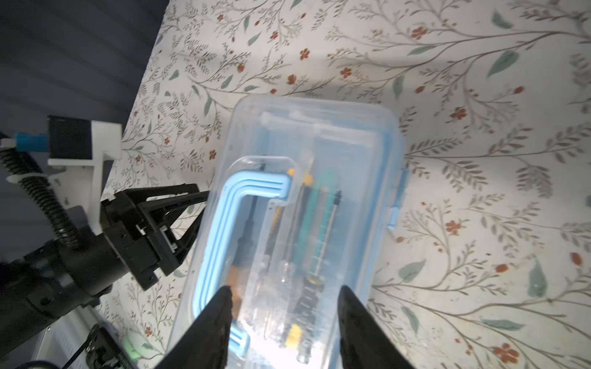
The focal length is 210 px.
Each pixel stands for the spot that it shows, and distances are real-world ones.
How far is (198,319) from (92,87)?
0.601m

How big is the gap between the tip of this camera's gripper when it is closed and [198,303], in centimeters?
11.0

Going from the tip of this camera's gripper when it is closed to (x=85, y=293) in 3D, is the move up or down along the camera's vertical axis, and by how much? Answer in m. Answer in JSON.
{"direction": "down", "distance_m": 0.038}

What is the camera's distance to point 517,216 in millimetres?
194

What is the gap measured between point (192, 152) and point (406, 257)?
365 mm

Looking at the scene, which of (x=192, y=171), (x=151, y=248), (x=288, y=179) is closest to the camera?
(x=288, y=179)

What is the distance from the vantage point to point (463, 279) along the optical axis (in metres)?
0.204

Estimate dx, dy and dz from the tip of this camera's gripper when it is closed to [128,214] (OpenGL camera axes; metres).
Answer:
(-0.144, 0.020, -0.098)

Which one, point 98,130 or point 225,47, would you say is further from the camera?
point 225,47

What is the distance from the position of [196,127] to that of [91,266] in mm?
267

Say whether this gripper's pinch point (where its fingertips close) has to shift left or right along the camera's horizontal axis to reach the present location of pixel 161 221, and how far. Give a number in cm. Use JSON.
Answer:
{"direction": "left", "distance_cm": 11.2}

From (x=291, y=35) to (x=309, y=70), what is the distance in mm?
72

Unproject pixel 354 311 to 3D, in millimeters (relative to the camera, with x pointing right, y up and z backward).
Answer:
(26, -46, -77)

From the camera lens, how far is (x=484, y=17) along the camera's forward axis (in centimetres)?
22.6

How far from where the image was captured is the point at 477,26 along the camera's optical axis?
228mm

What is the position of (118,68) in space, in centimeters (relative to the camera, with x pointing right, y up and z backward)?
(-39.1, 24.6, -48.7)

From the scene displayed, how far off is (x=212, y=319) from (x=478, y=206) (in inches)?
10.14

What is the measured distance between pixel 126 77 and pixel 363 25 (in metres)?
0.542

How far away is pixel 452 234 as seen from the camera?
212 millimetres

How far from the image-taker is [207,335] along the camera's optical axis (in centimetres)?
6.7

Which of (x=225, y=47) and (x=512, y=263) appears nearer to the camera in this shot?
(x=512, y=263)

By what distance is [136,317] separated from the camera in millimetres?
383

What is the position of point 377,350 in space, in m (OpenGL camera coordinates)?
(0.027, -0.046, -0.060)

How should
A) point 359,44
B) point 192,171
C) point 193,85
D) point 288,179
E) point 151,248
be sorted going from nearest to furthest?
point 288,179
point 151,248
point 359,44
point 192,171
point 193,85

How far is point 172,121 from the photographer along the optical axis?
420mm

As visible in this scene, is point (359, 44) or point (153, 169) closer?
point (359, 44)

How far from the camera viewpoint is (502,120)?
208 mm
